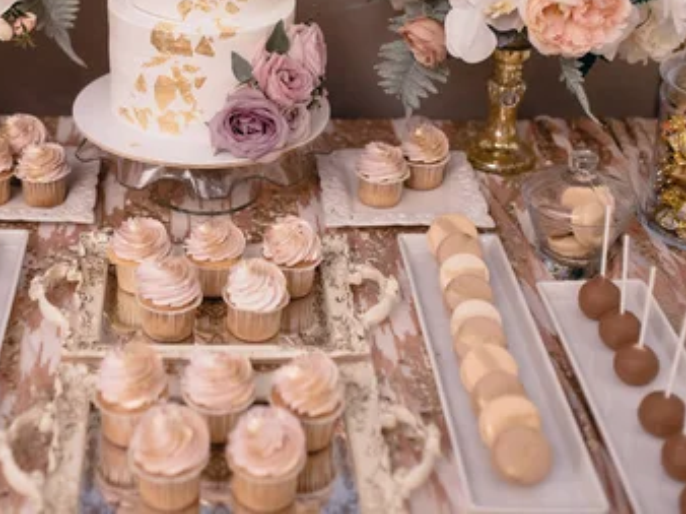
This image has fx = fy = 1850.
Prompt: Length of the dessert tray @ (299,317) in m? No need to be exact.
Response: 0.3

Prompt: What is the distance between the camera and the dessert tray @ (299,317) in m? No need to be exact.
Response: 1.8

